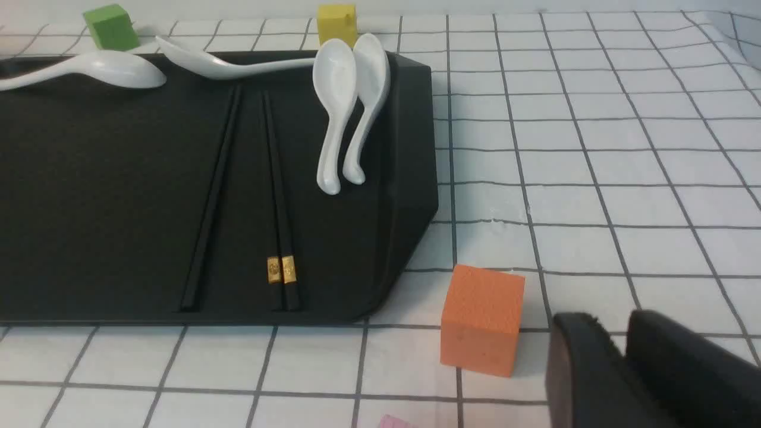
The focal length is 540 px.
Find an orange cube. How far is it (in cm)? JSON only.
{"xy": [482, 317], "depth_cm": 23.6}
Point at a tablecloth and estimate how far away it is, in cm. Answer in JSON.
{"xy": [595, 148], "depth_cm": 37.5}
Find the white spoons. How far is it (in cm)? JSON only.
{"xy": [336, 106], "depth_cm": 39.1}
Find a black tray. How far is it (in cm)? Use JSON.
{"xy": [88, 179], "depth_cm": 38.2}
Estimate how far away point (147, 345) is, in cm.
28.3
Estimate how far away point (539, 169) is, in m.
0.365
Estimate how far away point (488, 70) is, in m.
0.470
